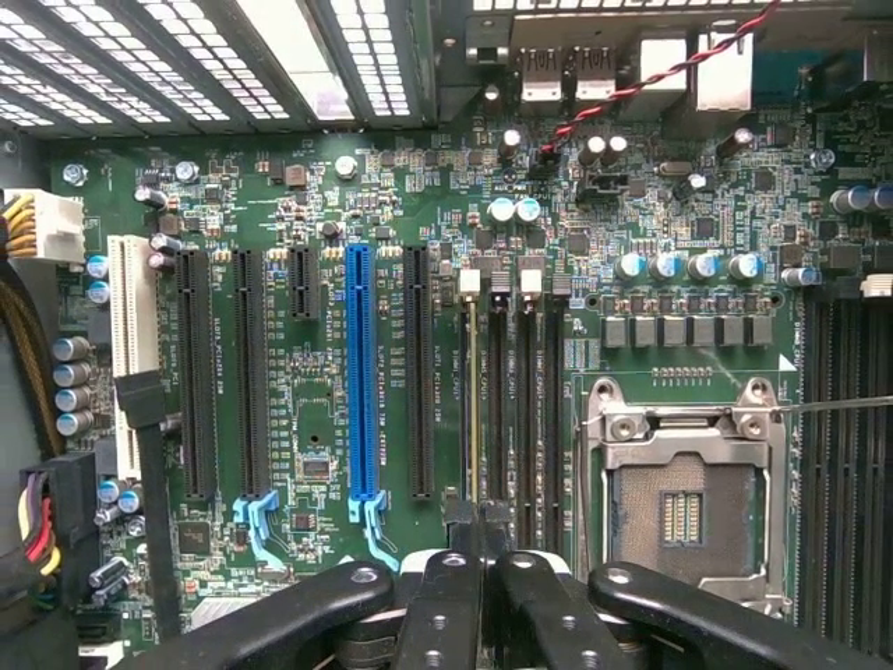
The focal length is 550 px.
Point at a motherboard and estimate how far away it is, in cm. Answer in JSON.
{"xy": [395, 327], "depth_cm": 20.1}
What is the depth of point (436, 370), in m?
0.201
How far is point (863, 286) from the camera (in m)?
0.181
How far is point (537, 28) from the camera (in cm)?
16.5
